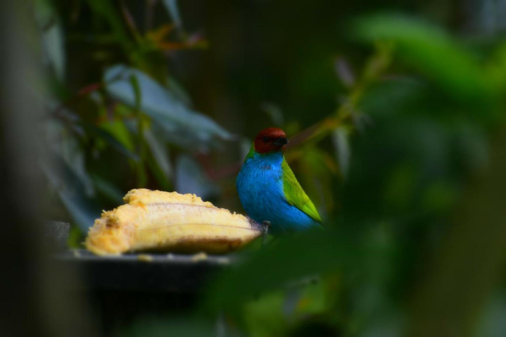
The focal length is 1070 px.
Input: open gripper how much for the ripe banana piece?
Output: 4.2 cm
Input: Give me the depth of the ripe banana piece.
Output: 78.4 cm
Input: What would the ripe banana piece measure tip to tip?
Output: 12.5 cm
